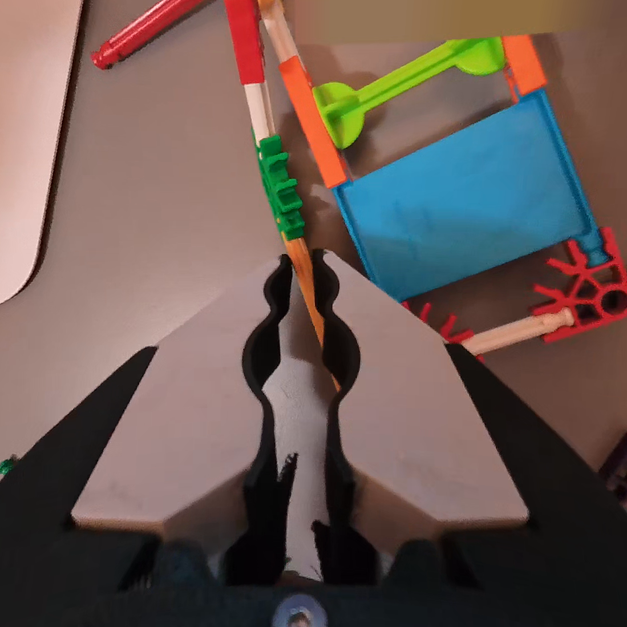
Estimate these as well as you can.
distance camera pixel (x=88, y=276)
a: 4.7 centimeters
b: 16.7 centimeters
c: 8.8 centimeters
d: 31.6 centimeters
b: 16.7 centimeters
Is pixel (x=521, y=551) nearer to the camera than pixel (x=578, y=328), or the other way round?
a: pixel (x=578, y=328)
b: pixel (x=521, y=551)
b: pixel (x=521, y=551)
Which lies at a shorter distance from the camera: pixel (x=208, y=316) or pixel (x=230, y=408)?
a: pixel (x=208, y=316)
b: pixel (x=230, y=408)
b: pixel (x=230, y=408)
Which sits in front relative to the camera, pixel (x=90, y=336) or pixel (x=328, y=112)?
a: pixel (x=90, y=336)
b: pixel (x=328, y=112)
b: pixel (x=328, y=112)
